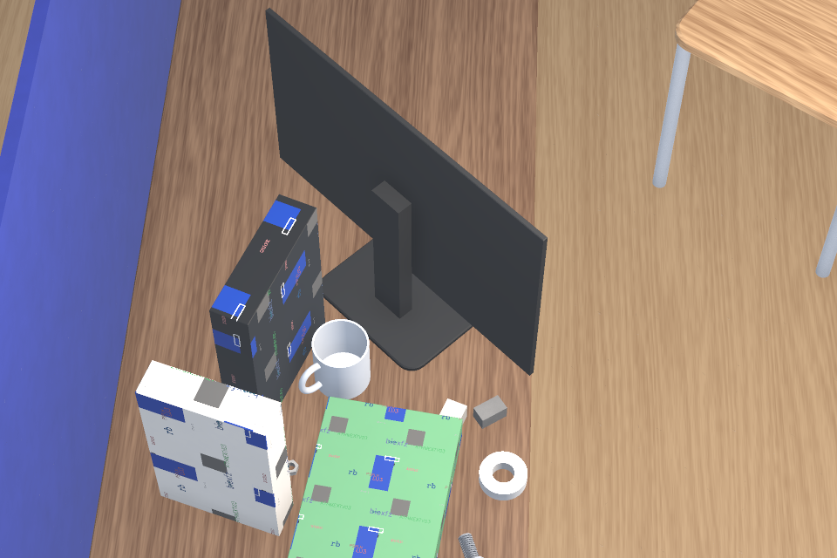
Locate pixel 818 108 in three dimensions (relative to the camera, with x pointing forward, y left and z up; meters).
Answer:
(3.251, -0.716, 0.305)

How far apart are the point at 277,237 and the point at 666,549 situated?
3.808 ft

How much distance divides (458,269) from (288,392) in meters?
0.335

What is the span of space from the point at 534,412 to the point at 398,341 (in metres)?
0.773

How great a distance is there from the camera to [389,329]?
2.724 m

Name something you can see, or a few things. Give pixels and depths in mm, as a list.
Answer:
- block (490, 411): 2629 mm
- mug (339, 360): 2700 mm

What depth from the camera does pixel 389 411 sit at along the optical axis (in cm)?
259.4

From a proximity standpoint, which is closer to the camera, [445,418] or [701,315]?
[445,418]

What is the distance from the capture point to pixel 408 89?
2998 mm

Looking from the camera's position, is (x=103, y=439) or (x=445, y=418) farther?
(x=103, y=439)

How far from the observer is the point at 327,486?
252.7 centimetres

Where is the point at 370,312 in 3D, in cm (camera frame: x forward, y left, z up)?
(274.1, 7.2, -5.1)

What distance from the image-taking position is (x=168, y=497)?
2573mm

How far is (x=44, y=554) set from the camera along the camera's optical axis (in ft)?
8.432

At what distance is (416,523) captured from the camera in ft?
8.185

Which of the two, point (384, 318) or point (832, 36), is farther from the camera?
point (832, 36)

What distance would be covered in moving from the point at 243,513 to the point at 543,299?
1188mm

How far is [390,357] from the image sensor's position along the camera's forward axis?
2.704 metres
